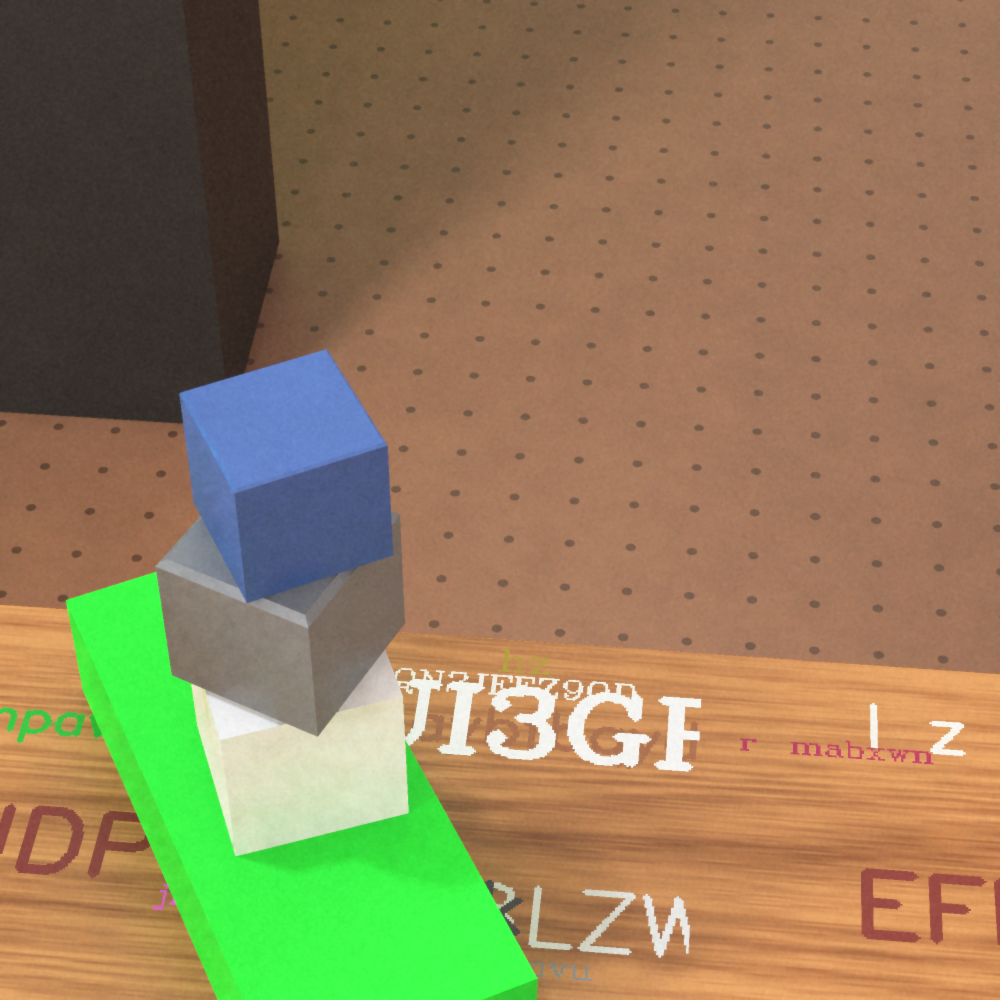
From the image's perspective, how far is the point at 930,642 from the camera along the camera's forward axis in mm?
1797

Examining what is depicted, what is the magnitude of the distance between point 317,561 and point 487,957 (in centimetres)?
8.1

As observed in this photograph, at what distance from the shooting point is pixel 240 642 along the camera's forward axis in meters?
0.42

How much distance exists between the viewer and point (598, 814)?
490 mm

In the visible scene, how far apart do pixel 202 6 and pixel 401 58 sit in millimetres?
620

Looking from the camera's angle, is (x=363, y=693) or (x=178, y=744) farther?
(x=178, y=744)

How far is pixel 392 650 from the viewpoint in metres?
0.52

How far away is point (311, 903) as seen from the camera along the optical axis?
44.0 centimetres

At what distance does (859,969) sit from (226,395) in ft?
0.55

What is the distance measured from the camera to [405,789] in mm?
450

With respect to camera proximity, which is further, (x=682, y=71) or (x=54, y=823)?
(x=682, y=71)

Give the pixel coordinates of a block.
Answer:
(288, 474)

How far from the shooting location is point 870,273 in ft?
6.93

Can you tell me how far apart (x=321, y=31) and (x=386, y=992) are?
2047 mm

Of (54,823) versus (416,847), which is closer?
(416,847)

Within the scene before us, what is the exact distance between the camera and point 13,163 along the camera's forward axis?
5.904 feet

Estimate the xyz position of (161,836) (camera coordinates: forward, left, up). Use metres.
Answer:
(0.464, 0.065, -0.065)

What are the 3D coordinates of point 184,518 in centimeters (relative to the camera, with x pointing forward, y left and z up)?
(189.6, 24.9, -1.5)
